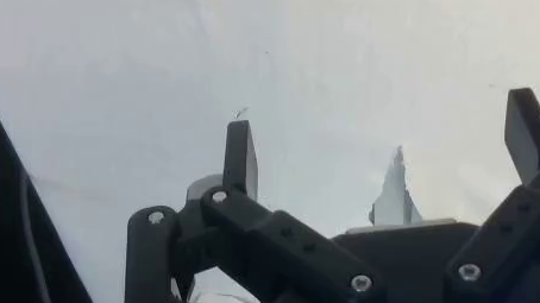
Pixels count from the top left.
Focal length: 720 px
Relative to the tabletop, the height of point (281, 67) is 0.000 m.
